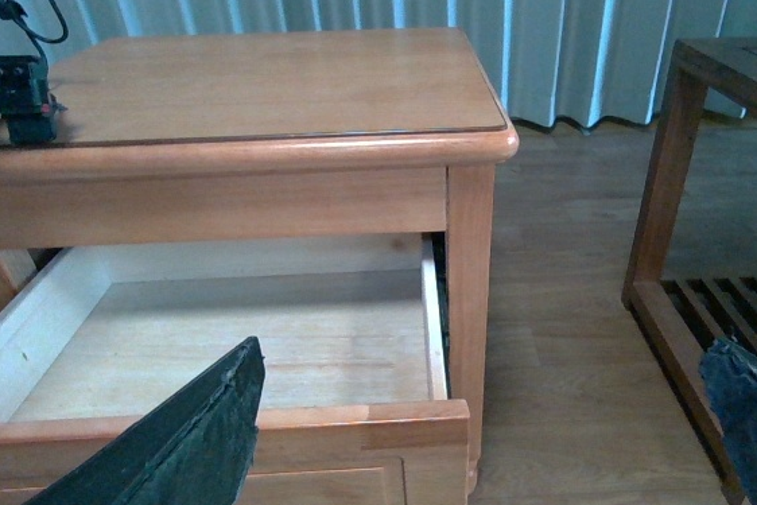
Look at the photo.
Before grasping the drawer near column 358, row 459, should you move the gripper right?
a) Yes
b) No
b) No
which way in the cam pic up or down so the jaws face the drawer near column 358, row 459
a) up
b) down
b) down
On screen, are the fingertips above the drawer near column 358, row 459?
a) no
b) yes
b) yes
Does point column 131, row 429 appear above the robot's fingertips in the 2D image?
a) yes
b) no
b) no
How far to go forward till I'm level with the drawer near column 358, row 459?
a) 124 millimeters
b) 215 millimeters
a) 124 millimeters
